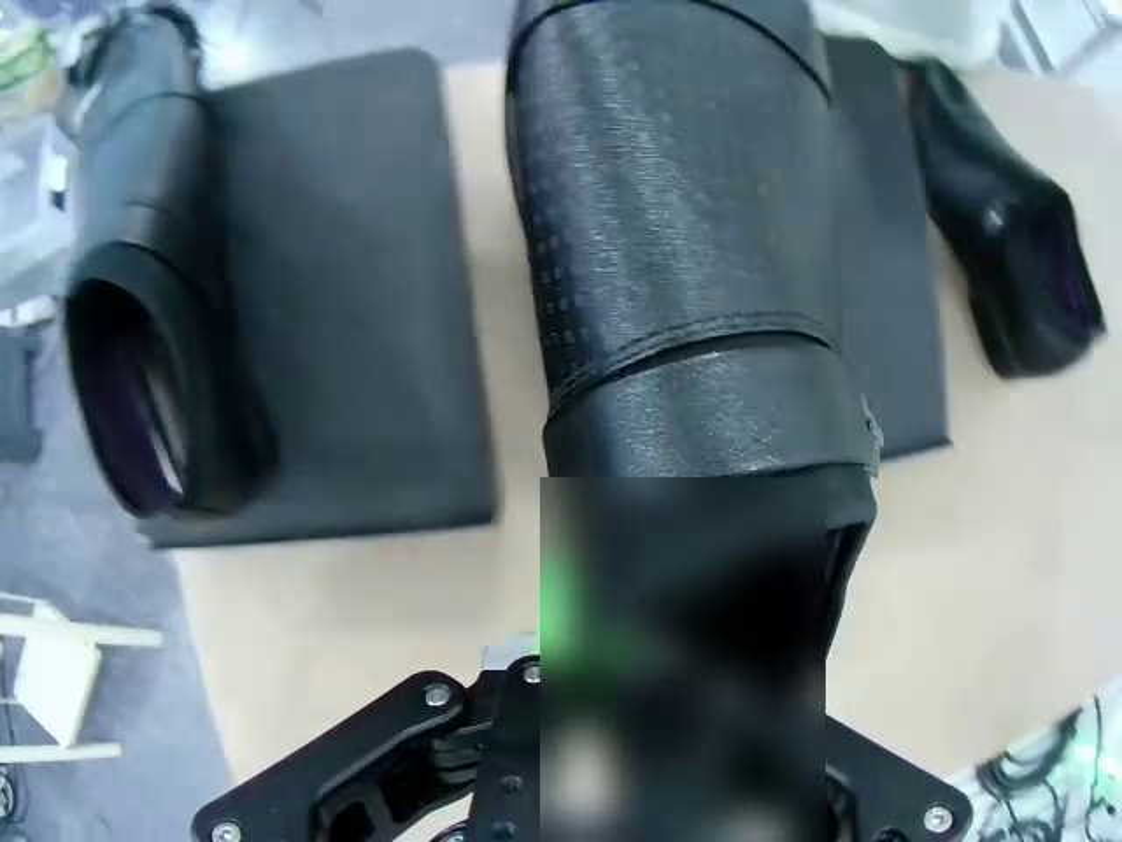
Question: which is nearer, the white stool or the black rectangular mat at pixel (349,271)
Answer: black rectangular mat

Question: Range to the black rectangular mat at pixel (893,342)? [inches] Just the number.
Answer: 13.1

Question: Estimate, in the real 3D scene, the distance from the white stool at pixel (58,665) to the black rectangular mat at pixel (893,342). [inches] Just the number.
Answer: 63.7

